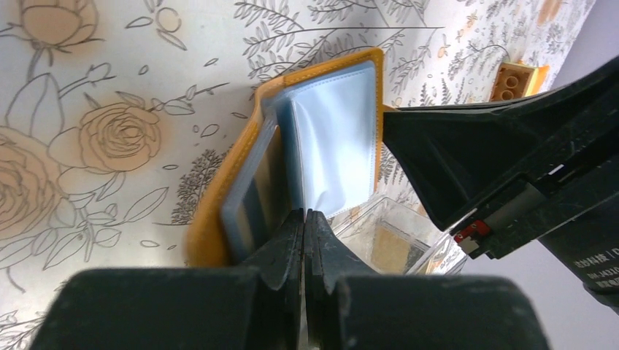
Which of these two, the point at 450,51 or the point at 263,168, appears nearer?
the point at 263,168

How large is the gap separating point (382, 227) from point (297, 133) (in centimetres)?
16.2

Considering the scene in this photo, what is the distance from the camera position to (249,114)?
144mm

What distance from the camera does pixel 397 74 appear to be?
0.211m

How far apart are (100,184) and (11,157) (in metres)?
0.026

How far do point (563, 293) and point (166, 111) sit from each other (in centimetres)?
79.8

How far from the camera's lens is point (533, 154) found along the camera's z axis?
12.5 centimetres

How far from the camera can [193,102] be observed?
0.405ft

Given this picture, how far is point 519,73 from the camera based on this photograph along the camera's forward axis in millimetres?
331

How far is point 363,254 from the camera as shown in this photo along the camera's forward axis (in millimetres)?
301

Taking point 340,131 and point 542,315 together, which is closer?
point 340,131

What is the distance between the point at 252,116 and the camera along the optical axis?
0.439ft

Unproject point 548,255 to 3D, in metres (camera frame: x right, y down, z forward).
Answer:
(0.481, 0.157, 0.629)

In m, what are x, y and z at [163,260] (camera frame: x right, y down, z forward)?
(-0.070, 0.039, 0.147)

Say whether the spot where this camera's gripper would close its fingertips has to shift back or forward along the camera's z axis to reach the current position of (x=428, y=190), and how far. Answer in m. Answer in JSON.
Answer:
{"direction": "forward", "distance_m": 0.026}

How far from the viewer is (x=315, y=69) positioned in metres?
0.152

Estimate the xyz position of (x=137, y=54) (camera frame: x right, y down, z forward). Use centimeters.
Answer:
(-5.8, -4.1, 10.3)

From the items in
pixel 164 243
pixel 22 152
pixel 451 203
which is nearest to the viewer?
pixel 22 152

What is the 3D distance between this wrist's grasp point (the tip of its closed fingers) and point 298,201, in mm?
23

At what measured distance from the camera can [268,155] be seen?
13.7cm

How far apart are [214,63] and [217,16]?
0.056 ft

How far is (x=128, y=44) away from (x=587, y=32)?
713 millimetres

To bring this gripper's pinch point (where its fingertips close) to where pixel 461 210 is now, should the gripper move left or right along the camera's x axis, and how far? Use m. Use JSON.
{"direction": "right", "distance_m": 0.077}

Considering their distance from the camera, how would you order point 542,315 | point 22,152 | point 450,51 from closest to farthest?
point 22,152 → point 450,51 → point 542,315

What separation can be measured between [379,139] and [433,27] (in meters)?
0.094

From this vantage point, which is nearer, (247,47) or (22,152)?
(22,152)

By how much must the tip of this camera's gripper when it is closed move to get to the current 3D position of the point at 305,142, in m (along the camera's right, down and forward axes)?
(-0.001, -0.038, 0.016)
